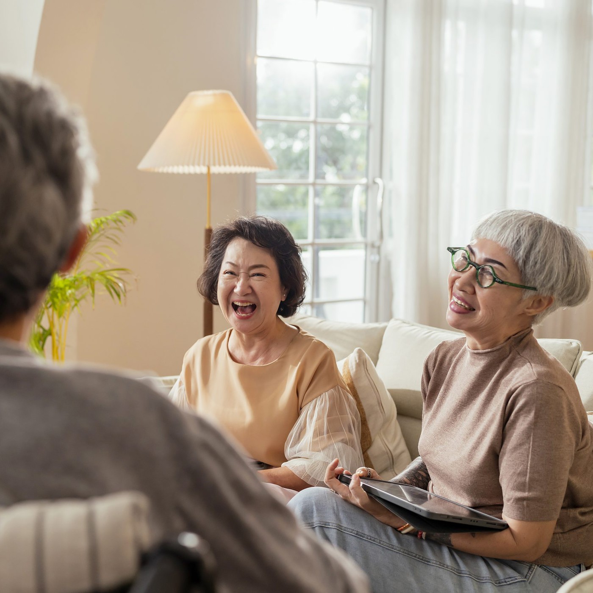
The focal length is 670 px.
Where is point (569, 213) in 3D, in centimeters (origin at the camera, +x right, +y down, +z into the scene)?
(168, -51, 415)

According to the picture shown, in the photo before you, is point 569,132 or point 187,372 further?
point 569,132

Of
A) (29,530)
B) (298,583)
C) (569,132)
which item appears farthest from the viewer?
(569,132)

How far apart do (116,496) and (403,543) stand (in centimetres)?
106

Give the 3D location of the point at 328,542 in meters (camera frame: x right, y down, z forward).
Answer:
(0.07, 0.53, 1.46)

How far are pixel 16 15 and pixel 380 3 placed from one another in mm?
2050

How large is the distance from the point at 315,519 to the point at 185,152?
1620 mm

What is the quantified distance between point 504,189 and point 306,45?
140cm

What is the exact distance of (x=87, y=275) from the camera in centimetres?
305

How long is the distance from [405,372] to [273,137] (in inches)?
70.4

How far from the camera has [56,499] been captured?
1.80ft

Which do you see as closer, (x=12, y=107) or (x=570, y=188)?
(x=12, y=107)

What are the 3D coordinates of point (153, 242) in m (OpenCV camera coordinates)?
(-0.70, -0.26, 3.29)

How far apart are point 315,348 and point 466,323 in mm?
554

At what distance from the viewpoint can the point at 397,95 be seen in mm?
3740

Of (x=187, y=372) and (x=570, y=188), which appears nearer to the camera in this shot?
(x=187, y=372)

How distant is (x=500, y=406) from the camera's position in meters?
1.34

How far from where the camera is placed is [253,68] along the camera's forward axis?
3.47m

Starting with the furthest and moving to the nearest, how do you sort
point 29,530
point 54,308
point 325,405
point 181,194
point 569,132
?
point 569,132
point 181,194
point 54,308
point 325,405
point 29,530

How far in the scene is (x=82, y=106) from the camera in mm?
3031

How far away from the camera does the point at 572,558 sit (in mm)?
1382

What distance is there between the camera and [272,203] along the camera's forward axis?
369 centimetres

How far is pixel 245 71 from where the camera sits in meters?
3.45
